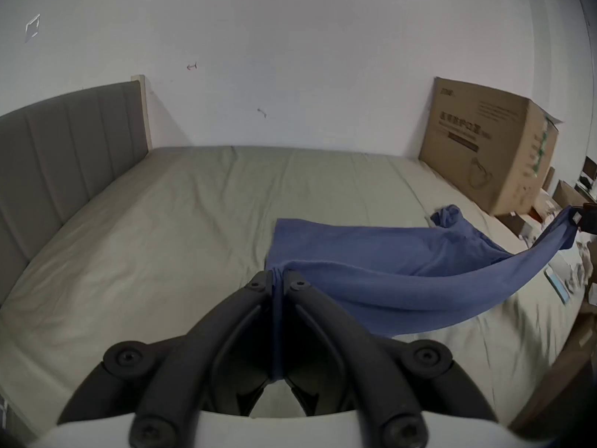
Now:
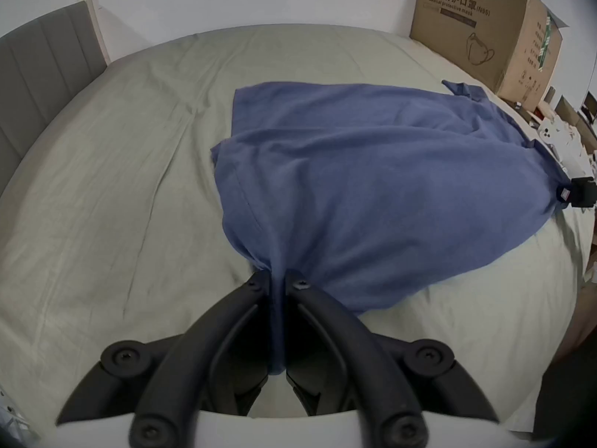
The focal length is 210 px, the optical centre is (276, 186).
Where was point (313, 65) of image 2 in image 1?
[335, 223]
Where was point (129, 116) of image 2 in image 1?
[187, 249]
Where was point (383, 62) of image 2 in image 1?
[392, 211]
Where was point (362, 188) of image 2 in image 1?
hidden
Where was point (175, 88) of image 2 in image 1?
[225, 230]
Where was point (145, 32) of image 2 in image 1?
[188, 131]
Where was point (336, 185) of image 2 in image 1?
hidden
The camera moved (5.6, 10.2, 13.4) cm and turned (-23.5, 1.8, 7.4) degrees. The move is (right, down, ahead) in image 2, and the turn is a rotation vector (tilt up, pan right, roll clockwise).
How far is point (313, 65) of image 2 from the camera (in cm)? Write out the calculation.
Same point in image 1: (335, 223)
Lens distortion: too large to triangulate
Depth by eye ≈ 36.8 cm
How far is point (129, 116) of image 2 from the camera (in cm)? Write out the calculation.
Same point in image 1: (187, 249)
Lens distortion: too large to triangulate
Depth by eye ≈ 28.7 cm
